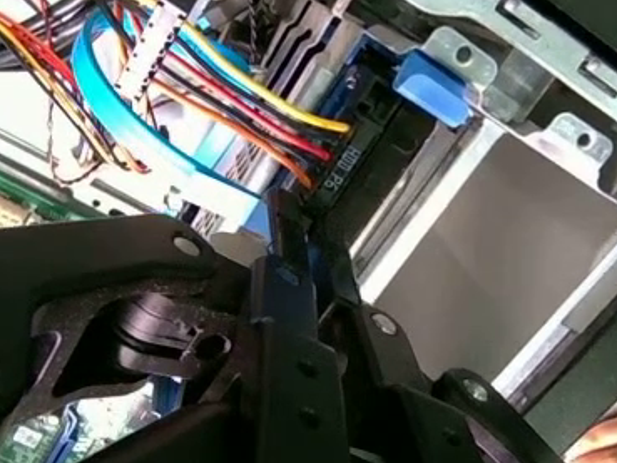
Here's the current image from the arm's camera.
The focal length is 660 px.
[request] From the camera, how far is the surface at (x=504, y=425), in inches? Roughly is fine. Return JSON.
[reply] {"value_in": 5}
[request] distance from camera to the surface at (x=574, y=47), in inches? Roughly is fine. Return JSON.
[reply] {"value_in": 5}
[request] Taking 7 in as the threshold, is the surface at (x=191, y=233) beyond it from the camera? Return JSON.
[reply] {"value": false}
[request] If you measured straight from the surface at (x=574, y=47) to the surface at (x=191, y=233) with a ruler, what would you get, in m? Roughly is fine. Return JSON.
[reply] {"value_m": 0.08}
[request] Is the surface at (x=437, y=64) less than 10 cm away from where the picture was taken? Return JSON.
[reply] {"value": false}
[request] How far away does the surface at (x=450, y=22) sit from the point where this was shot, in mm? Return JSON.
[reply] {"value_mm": 146}
